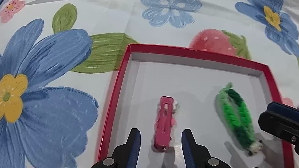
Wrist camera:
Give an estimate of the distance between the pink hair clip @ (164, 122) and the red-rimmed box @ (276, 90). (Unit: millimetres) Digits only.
165

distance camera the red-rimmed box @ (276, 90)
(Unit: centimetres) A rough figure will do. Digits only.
17

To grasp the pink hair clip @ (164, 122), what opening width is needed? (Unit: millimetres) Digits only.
19

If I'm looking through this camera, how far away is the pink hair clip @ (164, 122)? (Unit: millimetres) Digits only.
153

